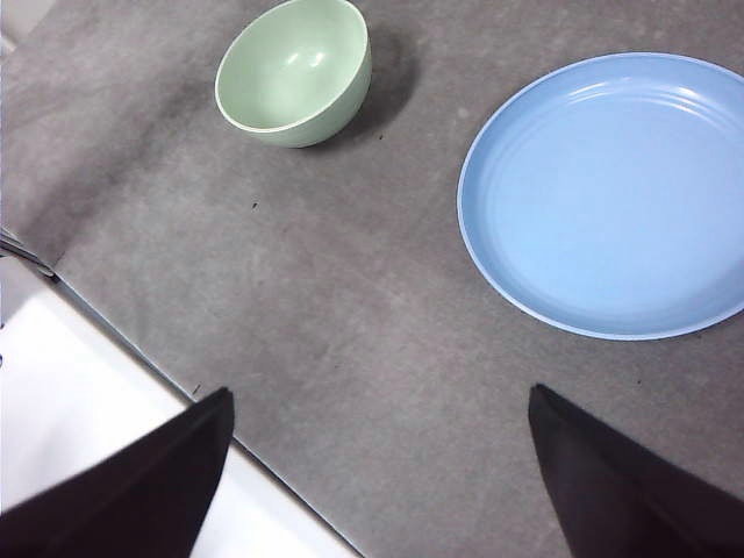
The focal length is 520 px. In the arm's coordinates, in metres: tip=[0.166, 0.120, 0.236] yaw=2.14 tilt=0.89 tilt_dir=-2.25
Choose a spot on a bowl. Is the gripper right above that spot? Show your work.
Bowl: at (298, 69)
Where the gripper would land: (513, 485)
Offset right in the picture: about -0.153 m
Offset up in the picture: about 0.354 m
Picture right, in the arm's axes = (cos(yaw), sin(yaw)) = (cos(2.14), sin(2.14)) = (-0.539, 0.842)
Picture up, in the arm's axes = (-sin(yaw), cos(yaw)) = (-0.842, -0.539)
Move = offset right * picture right + offset up * picture up = -0.153 * (-0.539, 0.842) + 0.354 * (-0.842, -0.539) = (-0.216, -0.320) m
Target = tip + move = (0.166, 0.120) + (-0.216, -0.320) = (-0.050, -0.200) m
Length of the move = sqrt((-0.216)^2 + (-0.320)^2) = 0.386 m
Lined up (within 0.02 m)? 0.386 >= 0.02, so no
